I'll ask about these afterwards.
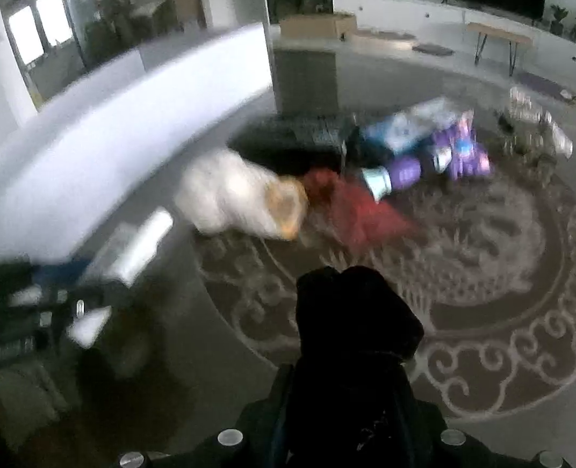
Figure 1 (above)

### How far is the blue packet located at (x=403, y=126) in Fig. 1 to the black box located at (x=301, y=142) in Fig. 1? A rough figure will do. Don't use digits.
four inches

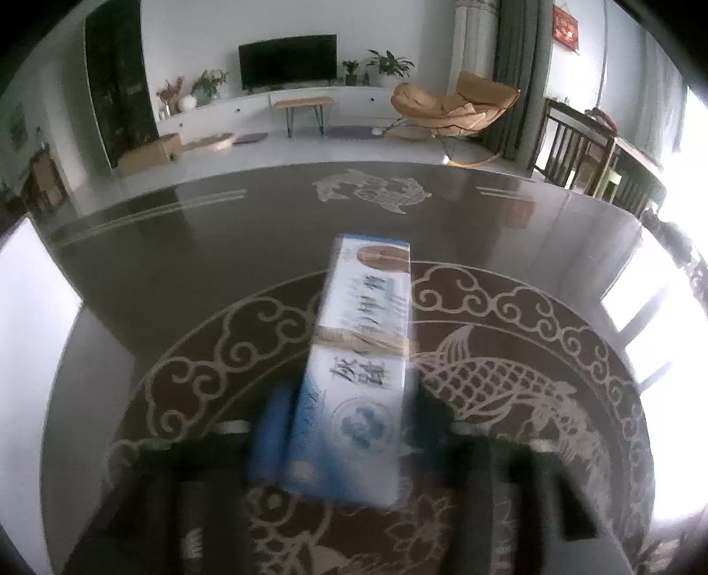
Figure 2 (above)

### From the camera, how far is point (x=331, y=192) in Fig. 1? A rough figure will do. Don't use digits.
nine inches

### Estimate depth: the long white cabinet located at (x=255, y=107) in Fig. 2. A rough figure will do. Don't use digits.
seventy-three inches

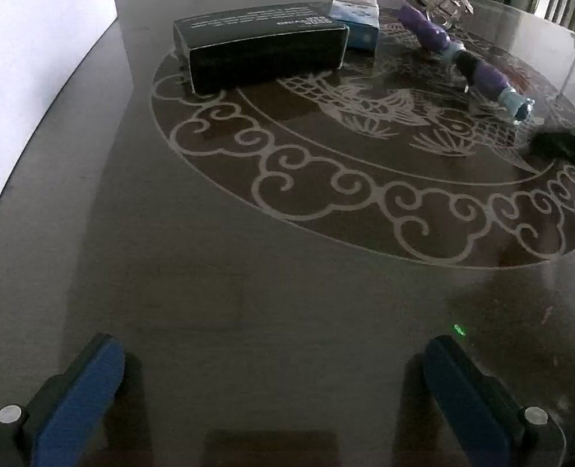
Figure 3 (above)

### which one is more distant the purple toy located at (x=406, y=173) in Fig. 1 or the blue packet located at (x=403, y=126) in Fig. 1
the blue packet

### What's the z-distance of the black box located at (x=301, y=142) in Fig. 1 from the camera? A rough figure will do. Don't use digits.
ten inches

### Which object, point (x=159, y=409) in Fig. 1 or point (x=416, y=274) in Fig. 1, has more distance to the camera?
point (x=416, y=274) in Fig. 1

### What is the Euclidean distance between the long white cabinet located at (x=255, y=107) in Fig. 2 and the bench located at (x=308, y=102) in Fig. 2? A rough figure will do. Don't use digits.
twenty-one inches

